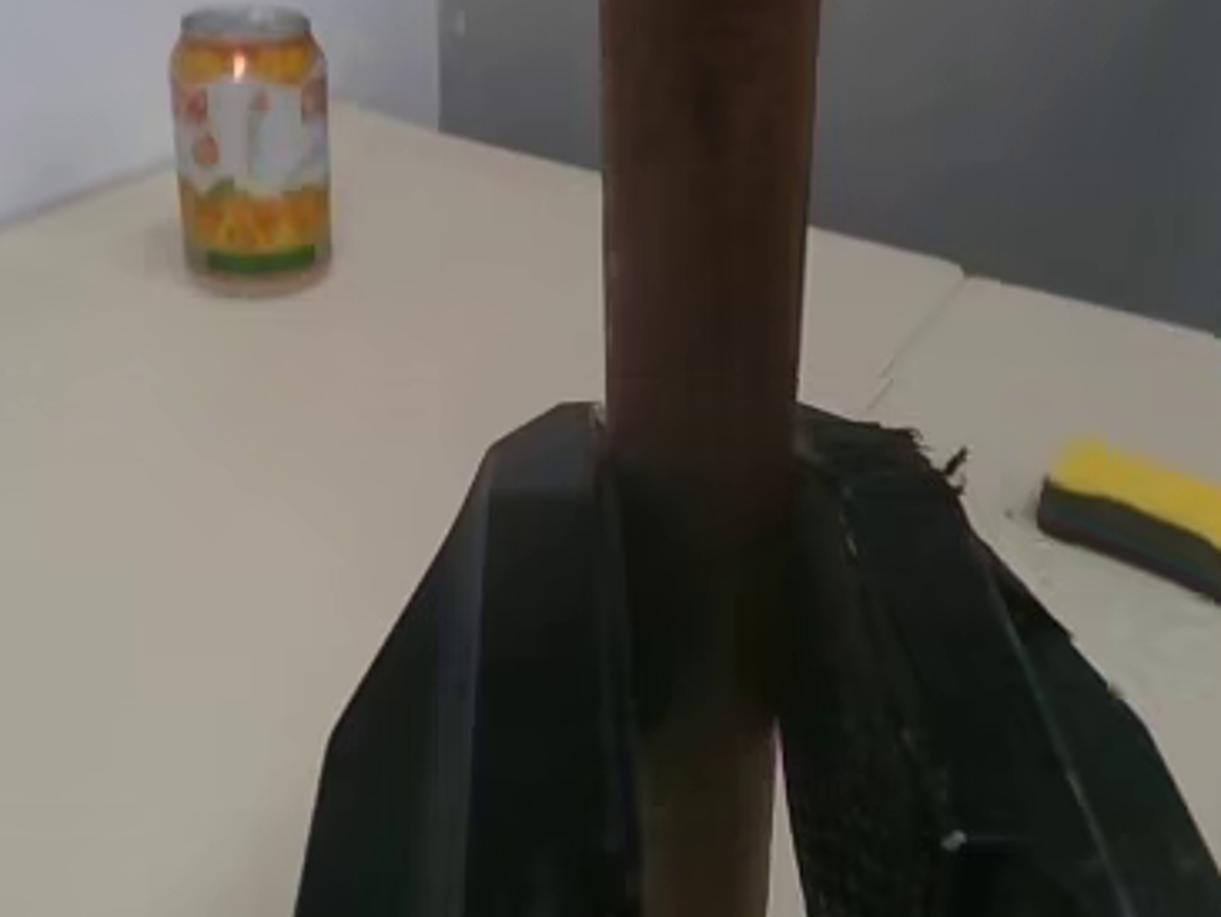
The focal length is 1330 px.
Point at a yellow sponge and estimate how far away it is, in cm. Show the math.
Pixel: (1112, 500)
Edge pixels: (1142, 564), (1178, 474)
Size in the image = √((1178 - 1142)² + (564 - 474)²) = 97 px
Actual size ≈ 3.1 cm
Depth = focal length × actual size / size in the image = 1330 × 3.1 / 97 = 42.5 cm
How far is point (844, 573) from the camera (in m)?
0.076
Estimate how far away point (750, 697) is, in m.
0.087
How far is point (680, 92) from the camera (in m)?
0.074
